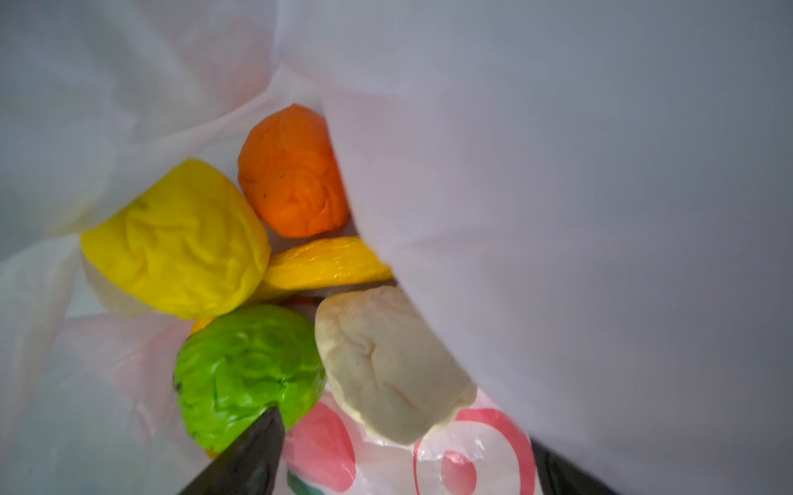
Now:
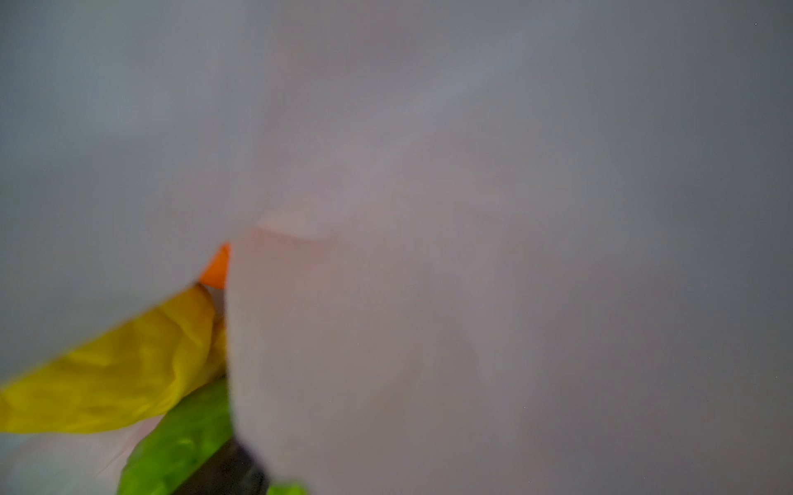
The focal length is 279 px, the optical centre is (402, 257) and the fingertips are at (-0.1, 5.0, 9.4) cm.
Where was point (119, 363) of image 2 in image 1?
[216, 265]
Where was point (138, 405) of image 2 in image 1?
[211, 301]
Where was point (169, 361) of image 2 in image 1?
[240, 275]
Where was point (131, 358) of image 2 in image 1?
[223, 264]
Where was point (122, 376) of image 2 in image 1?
[215, 275]
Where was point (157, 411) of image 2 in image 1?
[218, 311]
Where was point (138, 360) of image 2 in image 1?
[226, 267]
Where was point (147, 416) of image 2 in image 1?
[210, 312]
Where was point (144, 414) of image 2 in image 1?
[210, 310]
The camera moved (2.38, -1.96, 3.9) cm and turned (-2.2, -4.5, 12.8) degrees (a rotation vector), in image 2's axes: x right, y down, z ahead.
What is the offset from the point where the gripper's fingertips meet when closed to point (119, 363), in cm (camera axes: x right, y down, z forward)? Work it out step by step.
In image 1: (216, 265)
Lens distortion: small
With the camera's turn undone = (216, 265) rotated by (2.2, 4.5, -12.8) degrees = (251, 291)
Parallax in x = 251 − 119 = 132 px
Pixels from centre = 251 − 402 = -151 px
Depth = (focal length × move right − pixels from centre × move ahead) ÷ parallax = (279 × 2.38 − (-151) × 3.9) ÷ 132 = (664.02 − (-588.9)) ÷ 132 = 1252.92 ÷ 132 = 9.5 cm
Right of the camera ≈ -9.6 cm
Down from the camera ≈ 3.3 cm
From the fingertips = (right, down, depth) − fingertips = (-9.6, 3.3, 9.5) − (-0.1, 5.0, 9.4) = (-9.5, -1.7, 0.1) cm
Is that point where the fingertips would close? no
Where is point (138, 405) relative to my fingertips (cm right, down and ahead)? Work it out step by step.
In image 1: (211, 301)
Lens distortion: small
With the camera's turn undone = (211, 301) rotated by (2.2, 4.5, -12.8) degrees = (255, 325)
Parallax in x = 255 − 138 = 117 px
Pixels from centre = 255 − 402 = -147 px
Depth = (focal length × move right − pixels from centre × move ahead) ÷ parallax = (279 × 2.38 − (-147) × 3.9) ÷ 117 = (664.02 − (-573.3)) ÷ 117 = 1237.32 ÷ 117 = 10.6 cm
Right of the camera ≈ -10.1 cm
Down from the camera ≈ 5.2 cm
From the fingertips = (right, down, depth) − fingertips = (-10.1, 5.2, 10.6) − (-0.1, 5.0, 9.4) = (-10.0, 0.2, 1.2) cm
Is that point where the fingertips would close? no
